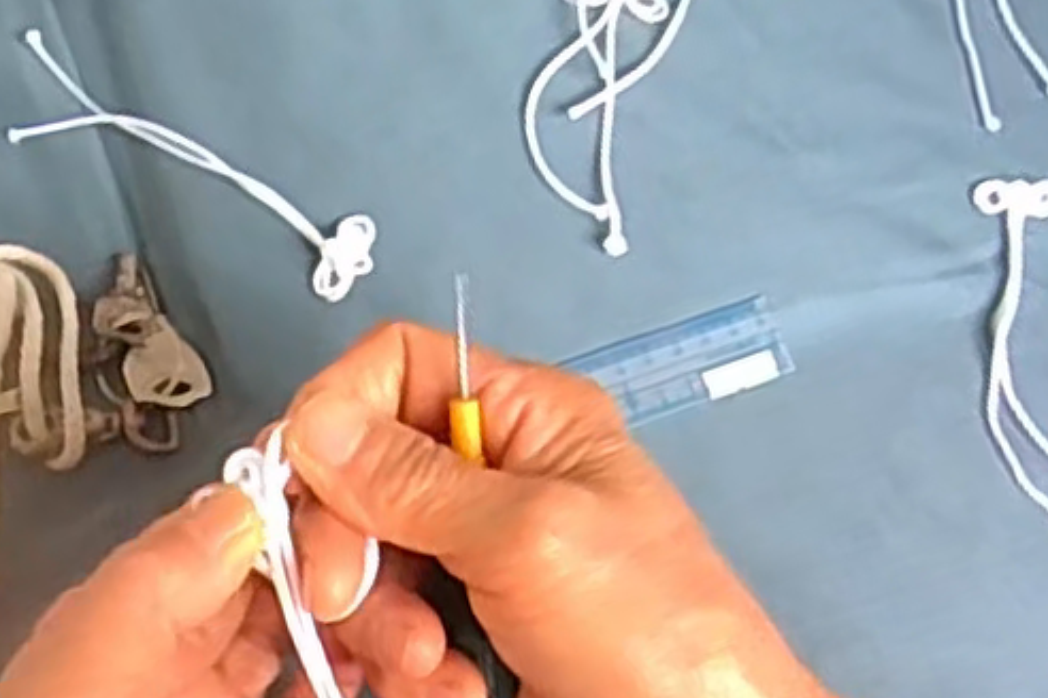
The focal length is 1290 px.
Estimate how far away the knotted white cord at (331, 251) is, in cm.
43.4
